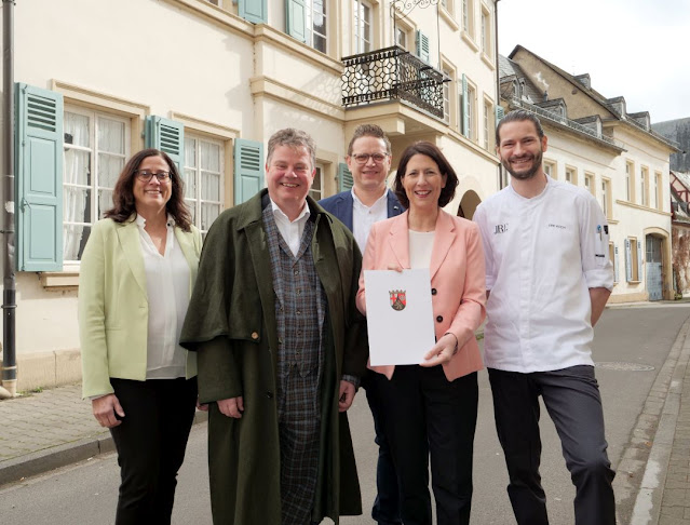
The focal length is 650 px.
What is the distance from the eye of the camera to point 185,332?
266 cm

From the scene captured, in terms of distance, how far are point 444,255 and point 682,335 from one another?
14067mm

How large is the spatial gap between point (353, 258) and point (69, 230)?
6.10m

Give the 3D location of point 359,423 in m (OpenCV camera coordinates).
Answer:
(0.14, 1.59, 6.44)

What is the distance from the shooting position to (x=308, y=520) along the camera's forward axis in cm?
290

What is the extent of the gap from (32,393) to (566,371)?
643 centimetres

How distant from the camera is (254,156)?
10578mm

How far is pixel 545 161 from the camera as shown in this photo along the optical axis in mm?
26750

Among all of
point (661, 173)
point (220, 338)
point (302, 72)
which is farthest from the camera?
point (661, 173)

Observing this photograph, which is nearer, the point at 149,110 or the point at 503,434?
the point at 503,434

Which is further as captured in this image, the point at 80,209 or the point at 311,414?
the point at 80,209

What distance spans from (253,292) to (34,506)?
2707mm

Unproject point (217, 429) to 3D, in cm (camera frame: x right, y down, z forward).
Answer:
(-53, 70, 273)

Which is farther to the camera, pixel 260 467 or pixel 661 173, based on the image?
pixel 661 173

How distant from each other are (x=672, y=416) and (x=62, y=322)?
6916 millimetres

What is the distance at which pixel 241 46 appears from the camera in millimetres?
10578

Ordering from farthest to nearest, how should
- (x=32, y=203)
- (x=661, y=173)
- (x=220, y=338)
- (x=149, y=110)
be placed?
1. (x=661, y=173)
2. (x=149, y=110)
3. (x=32, y=203)
4. (x=220, y=338)

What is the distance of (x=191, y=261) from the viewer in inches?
117

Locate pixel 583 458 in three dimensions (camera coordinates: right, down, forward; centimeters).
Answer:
(96, 79, 262)

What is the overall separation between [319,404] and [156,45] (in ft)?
25.2

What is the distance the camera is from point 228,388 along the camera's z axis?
263 cm

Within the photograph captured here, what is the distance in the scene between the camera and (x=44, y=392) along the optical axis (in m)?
7.43

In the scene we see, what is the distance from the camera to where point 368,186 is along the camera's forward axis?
3641 millimetres
